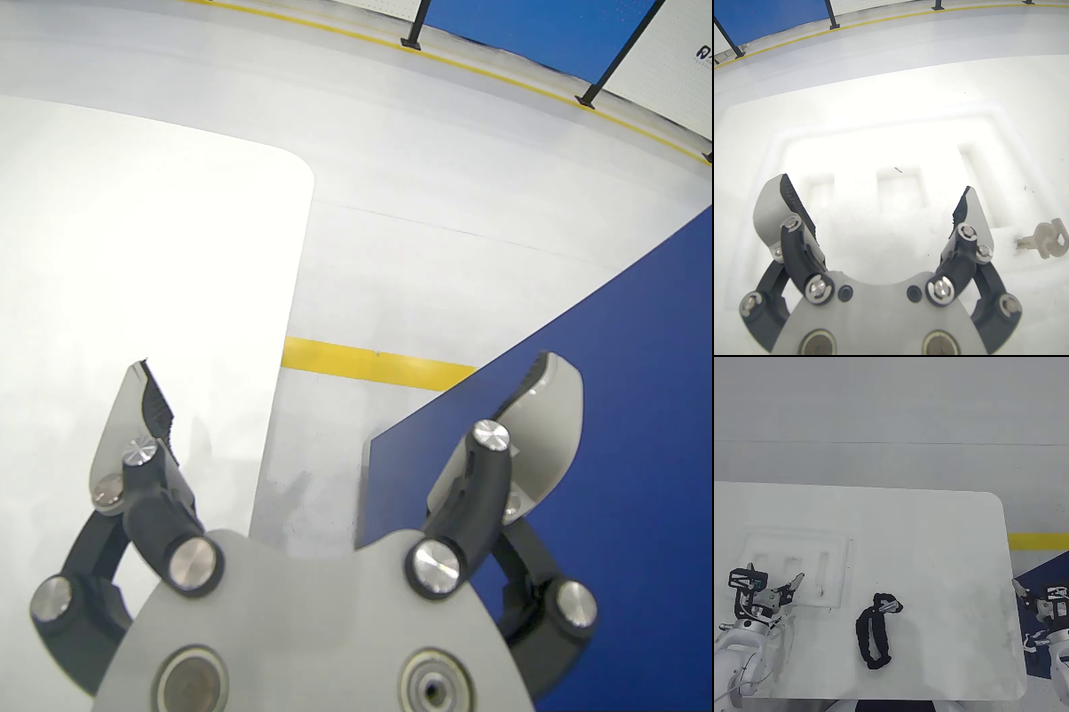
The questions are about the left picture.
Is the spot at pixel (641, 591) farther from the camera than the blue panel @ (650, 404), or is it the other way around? the blue panel @ (650, 404)
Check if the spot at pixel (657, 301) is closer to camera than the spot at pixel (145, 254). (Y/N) Y
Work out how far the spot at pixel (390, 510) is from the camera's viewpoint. roughly 57.2 centimetres
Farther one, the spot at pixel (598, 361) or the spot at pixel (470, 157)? the spot at pixel (470, 157)
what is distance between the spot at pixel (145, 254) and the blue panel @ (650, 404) roughly 36.3 centimetres
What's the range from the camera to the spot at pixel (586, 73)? roughly 232.9 centimetres
